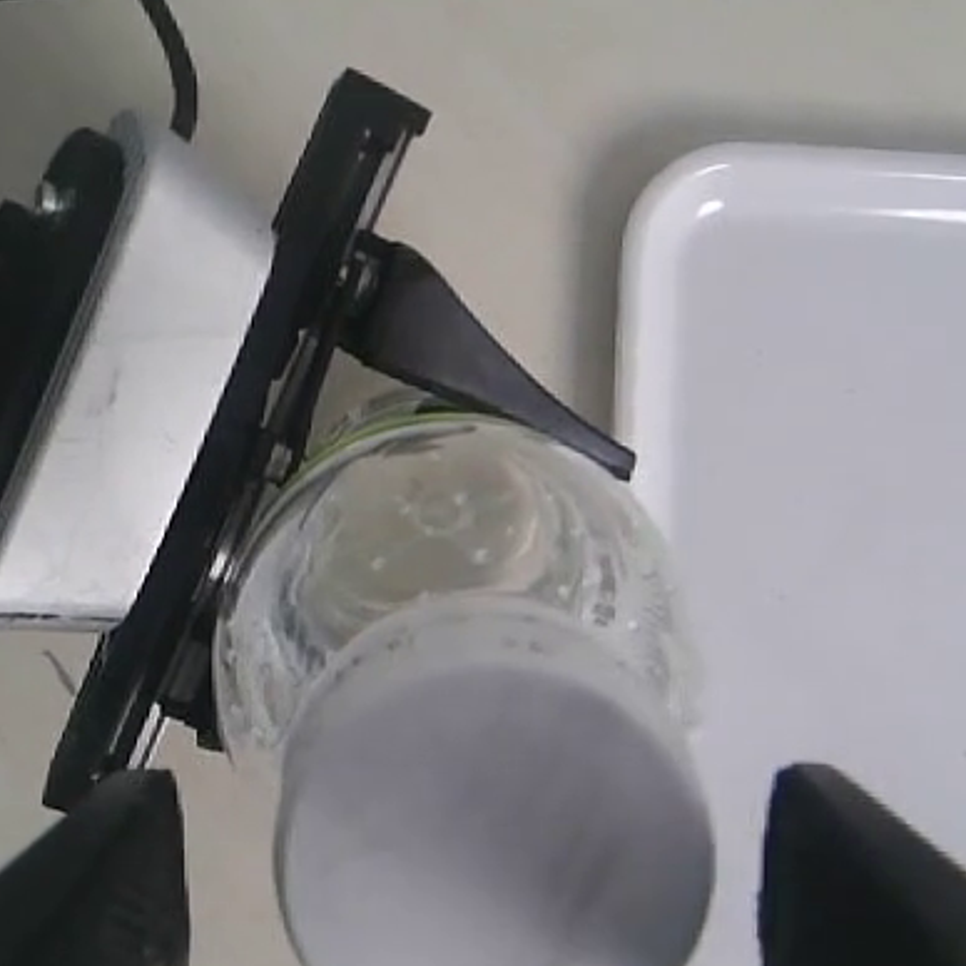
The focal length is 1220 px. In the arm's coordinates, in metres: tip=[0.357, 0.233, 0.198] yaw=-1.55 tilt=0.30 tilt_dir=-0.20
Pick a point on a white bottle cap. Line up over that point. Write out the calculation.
White bottle cap: pixel (494, 885)
Where the gripper would land: (479, 861)
Error right in the picture ≈ 0.000 m
Error up in the picture ≈ 0.003 m
Picture right, in the arm's axes = (cos(yaw), sin(yaw)) = (cos(-1.55), sin(-1.55)) = (0.021, -1.000)
Picture up, in the arm's axes = (-sin(yaw), cos(yaw)) = (1.000, 0.021)
Move = error right × picture right + error up × picture up = 0.000 × (0.021, -1.000) + 0.003 × (1.000, 0.021) = (0.003, 0.000) m
Goal = tip + move = (0.357, 0.233) + (0.003, 0.000) = (0.360, 0.233) m
Length of the move = √(0.003² + 0.000²) = 0.003 m
Lined up already (within 0.02 m)? 0.003 < 0.02, so yes
